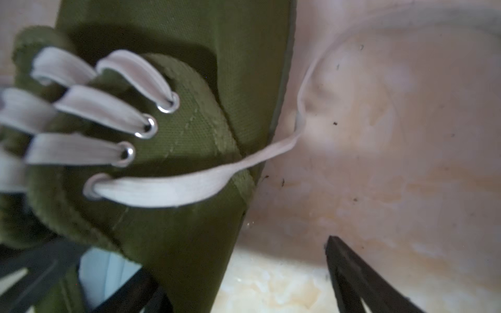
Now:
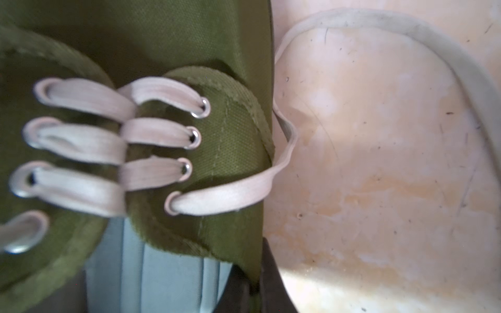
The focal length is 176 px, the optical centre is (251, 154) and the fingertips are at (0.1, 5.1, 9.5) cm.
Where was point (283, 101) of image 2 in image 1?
[353, 73]
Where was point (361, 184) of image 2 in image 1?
[426, 172]
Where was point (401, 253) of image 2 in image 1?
[457, 246]
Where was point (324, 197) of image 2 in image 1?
[384, 182]
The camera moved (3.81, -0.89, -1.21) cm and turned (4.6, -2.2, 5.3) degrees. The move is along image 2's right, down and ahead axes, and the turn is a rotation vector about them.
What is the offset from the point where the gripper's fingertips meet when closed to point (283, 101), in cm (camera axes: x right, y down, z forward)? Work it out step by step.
Same point in image 1: (353, 73)
Lens distortion: small
Without the rotation = (353, 73) rotated by (-4.6, 2.2, -5.3) degrees = (351, 79)
Disparity in x = 351 − 283 = 68 px
Pixels from centre = 351 − 251 = 100 px
Depth = (focal length × move right − pixels from centre × move ahead) / disparity = (176 × 3.81 − 100 × (-1.21)) / 68 = (670.56 − (-121)) / 68 = 791.56 / 68 = 11.6 cm
Right of the camera ≈ 2.1 cm
Down from the camera ≈ -3.2 cm
Offset = (right, down, depth) − fingertips = (2.1, -3.2, 11.6) − (0.1, 5.1, 9.5) = (2.0, -8.3, 2.1) cm
Between the fingers? no
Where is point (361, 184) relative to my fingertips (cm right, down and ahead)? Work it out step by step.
Same point in image 1: (426, 172)
Lens distortion: small
Without the rotation = (426, 172) rotated by (-4.6, 2.2, -5.3) degrees = (443, 170)
Disparity in x = 443 − 361 = 82 px
Pixels from centre = 443 − 251 = 192 px
Depth = (focal length × move right − pixels from centre × move ahead) / disparity = (176 × 3.81 − 192 × (-1.21)) / 82 = (670.56 − (-232.32)) / 82 = 902.88 / 82 = 11.0 cm
Right of the camera = (x − centre x) × depth / focal length = (361 − 251) × 11.0 / 176 = 6.9 cm
Down from the camera = (y − centre y) × depth / focal length = (184 − 154) × 11.0 / 176 = 1.9 cm
Offset = (right, down, depth) − fingertips = (6.9, 1.9, 11.0) − (0.1, 5.1, 9.5) = (6.8, -3.2, 1.5) cm
Between the fingers? no
